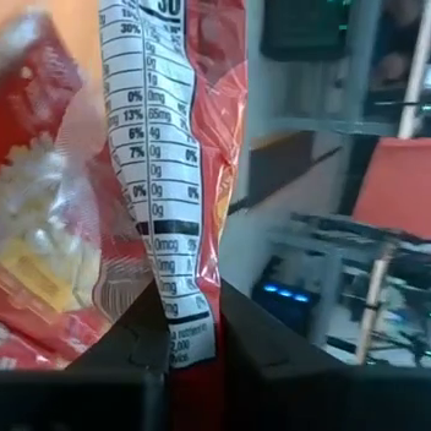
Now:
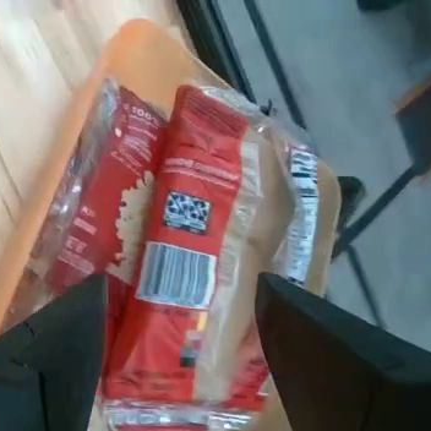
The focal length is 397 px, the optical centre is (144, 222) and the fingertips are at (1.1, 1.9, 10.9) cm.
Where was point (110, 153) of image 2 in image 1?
[9, 95]
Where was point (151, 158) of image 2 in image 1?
[53, 119]
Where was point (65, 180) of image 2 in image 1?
out of view
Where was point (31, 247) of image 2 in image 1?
out of view
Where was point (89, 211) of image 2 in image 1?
out of view
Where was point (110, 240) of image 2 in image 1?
out of view
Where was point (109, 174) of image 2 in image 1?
[0, 121]
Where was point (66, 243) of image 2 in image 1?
out of view
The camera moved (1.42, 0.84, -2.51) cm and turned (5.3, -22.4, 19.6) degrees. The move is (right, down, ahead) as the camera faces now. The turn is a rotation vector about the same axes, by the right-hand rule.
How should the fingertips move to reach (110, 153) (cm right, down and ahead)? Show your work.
In image 1: (9, 95)
Lens distortion: small
With the camera's turn undone = (9, 95) rotated by (-5.3, 22.4, -19.6) degrees = (142, 164)
Disparity in x = 142 - 110 = 32 px
Pixels from centre = 142 - 144 = -2 px
Depth = (focal length * move right - pixels from centre * move ahead) / disparity = (397 * 1.42 - (-2) * (-2.51)) / 32 = (563.74 - 5.02) / 32 = 558.72 / 32 = 17.5 cm
Right of the camera = (x - centre x) * depth / focal length = (110 - 144) * 17.5 / 397 = -1.5 cm
Down from the camera = (y - centre y) * depth / focal length = (153 - 222) * 17.5 / 397 = -3.0 cm
From the fingertips = (right, down, depth) - fingertips = (-1.5, -3.0, 17.5) - (1.1, 1.9, 10.9) = (-2.6, -4.9, 6.6) cm
Between the fingers? no
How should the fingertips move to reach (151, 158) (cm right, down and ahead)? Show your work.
In image 1: (53, 119)
Lens distortion: small
With the camera's turn undone = (53, 119) rotated by (-5.3, 22.4, -19.6) degrees = (186, 168)
Disparity in x = 186 - 151 = 35 px
Pixels from centre = 186 - 144 = 42 px
Depth = (focal length * move right - pixels from centre * move ahead) / disparity = (397 * 1.42 - 42 * (-2.51)) / 35 = (563.74 - (-105.42)) / 35 = 669.16 / 35 = 19.1 cm
Right of the camera = (x - centre x) * depth / focal length = (151 - 144) * 19.1 / 397 = 0.3 cm
Down from the camera = (y - centre y) * depth / focal length = (158 - 222) * 19.1 / 397 = -3.1 cm
From the fingertips = (right, down, depth) - fingertips = (0.3, -3.1, 19.1) - (1.1, 1.9, 10.9) = (-0.8, -5.0, 8.2) cm
Between the fingers? no
